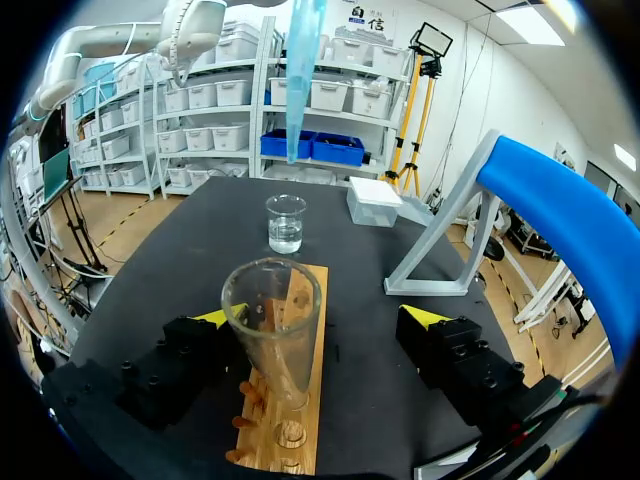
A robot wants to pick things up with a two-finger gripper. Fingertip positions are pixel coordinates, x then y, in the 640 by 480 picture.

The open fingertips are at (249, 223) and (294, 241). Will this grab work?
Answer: No

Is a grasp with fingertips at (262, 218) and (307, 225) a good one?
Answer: Yes

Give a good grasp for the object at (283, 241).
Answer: [[260, 219], [311, 220]]

